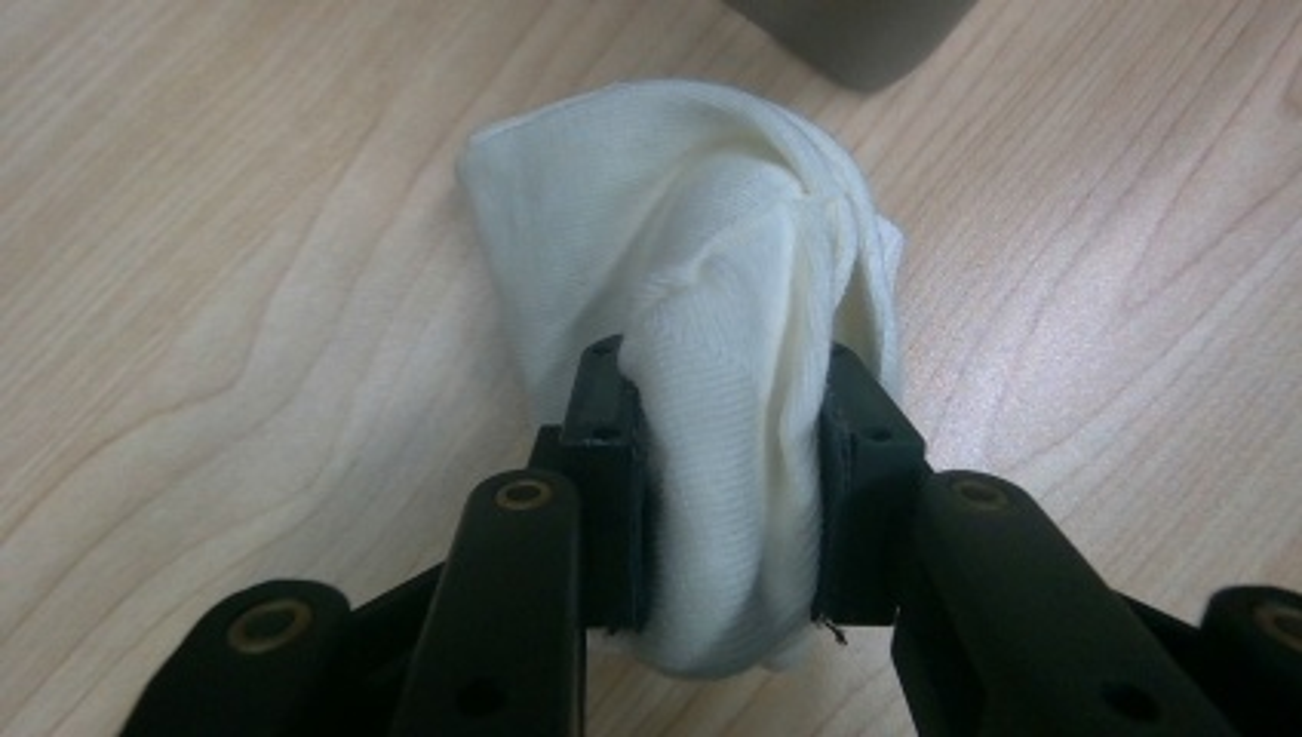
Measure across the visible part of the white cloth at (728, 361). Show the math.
Real span ≈ 7.9 cm
Edges: (642, 83), (810, 623)
Span in the image = sqrt((810 - 642)^2 + (623 - 83)^2) = 566 px
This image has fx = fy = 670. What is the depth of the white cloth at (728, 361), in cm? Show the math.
Distance = focal length * real span / span in the image = 670 * 7.9 / 566 = 9.4 cm
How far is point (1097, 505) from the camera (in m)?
0.12
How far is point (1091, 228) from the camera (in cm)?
12.3
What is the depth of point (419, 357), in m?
0.13
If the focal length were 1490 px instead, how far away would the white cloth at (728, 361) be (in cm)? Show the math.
Distance = focal length * real span / span in the image = 1490 * 7.9 / 566 = 20.8 cm
